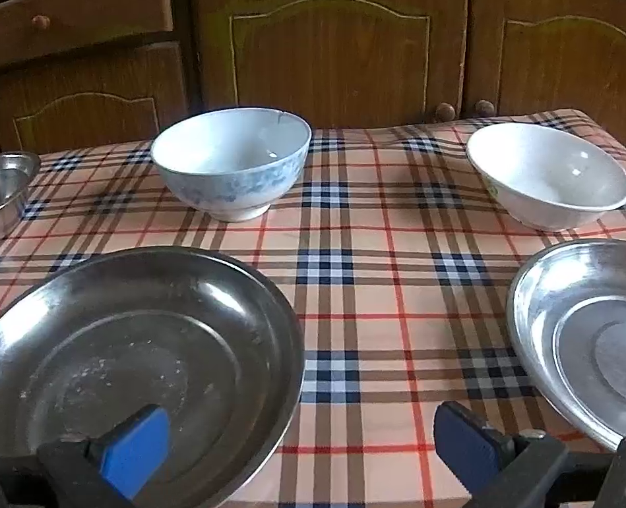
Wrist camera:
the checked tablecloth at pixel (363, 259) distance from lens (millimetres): 364
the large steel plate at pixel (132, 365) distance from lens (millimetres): 282
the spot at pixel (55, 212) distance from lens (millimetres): 441
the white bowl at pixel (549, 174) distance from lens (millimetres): 434
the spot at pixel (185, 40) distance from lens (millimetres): 658
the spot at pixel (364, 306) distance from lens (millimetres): 323
